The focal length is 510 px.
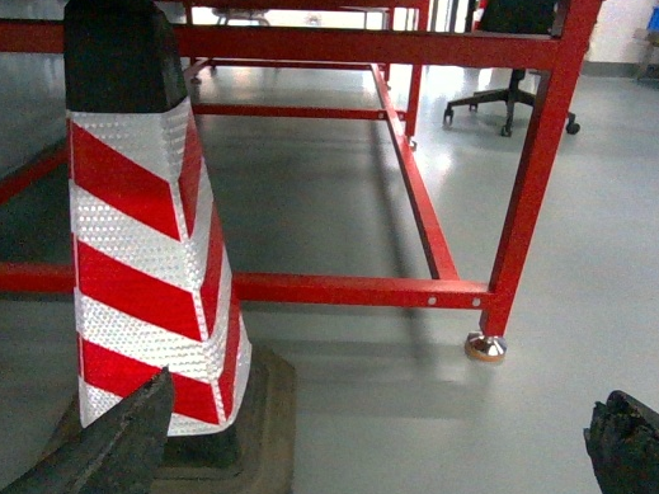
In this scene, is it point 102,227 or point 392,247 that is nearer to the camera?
point 102,227

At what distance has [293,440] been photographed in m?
0.740

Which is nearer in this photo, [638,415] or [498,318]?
[638,415]

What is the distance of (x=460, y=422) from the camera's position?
82.1 cm

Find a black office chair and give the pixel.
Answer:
(521, 1)

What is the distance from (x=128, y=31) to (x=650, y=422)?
520 mm

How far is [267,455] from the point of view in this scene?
70.5 centimetres

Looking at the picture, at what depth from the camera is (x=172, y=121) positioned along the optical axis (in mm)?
524

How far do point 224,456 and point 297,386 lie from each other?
0.227 meters

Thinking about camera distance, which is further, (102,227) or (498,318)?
(498,318)

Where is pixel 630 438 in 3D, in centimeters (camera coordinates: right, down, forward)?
(5.2, 3.3, 8.6)

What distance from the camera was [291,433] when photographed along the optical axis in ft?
2.449

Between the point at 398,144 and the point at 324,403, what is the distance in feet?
3.271

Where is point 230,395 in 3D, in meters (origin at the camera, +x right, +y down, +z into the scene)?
(-0.130, 0.195, 0.654)

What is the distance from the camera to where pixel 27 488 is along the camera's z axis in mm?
68

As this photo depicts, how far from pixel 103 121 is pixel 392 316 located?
71.0cm

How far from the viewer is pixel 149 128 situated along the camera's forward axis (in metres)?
0.508

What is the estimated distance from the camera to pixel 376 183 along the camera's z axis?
1.707 m
